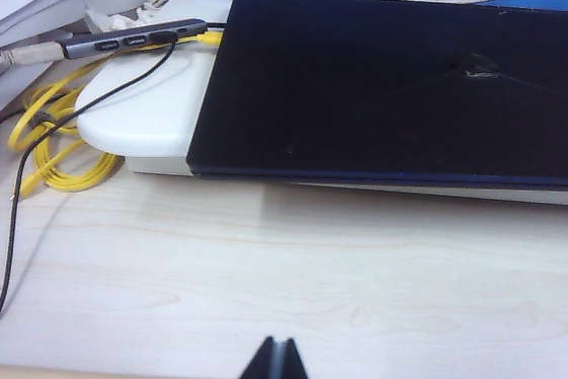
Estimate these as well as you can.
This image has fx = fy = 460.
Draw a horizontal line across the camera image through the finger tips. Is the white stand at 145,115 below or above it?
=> Above.
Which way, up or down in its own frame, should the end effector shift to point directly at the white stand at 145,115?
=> Down.
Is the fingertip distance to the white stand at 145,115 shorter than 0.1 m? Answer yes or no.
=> No.
